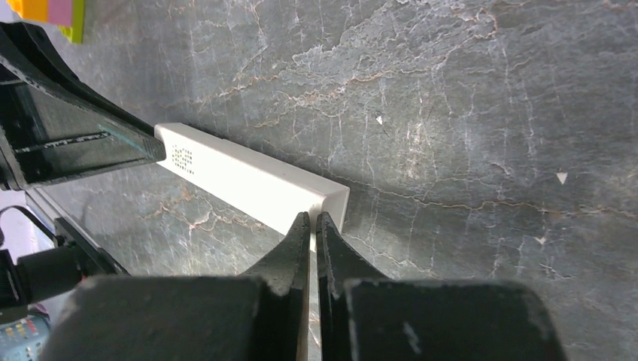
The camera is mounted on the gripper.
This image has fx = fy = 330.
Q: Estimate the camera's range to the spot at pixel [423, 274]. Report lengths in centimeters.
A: 14.7cm.
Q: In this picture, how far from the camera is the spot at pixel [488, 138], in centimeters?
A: 12.2cm.
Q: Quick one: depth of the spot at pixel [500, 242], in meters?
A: 0.125m.
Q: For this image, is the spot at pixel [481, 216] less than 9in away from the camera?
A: Yes.
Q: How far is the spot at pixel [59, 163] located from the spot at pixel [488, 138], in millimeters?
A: 240mm.
